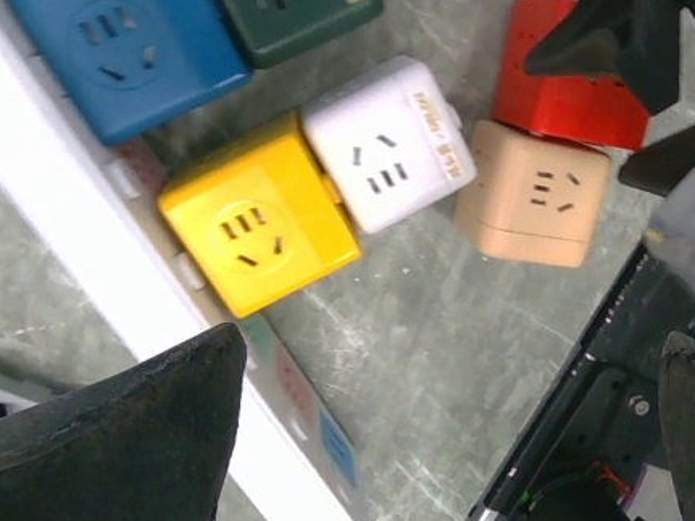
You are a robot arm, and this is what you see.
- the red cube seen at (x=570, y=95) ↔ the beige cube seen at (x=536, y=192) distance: 5 centimeters
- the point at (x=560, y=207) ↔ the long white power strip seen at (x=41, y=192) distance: 21 centimeters
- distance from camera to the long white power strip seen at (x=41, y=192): 26 centimeters
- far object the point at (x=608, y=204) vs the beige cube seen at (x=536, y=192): the point at (x=608, y=204)
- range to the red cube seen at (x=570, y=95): 29 centimeters
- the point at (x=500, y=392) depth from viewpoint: 41 centimeters
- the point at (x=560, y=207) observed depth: 31 centimeters
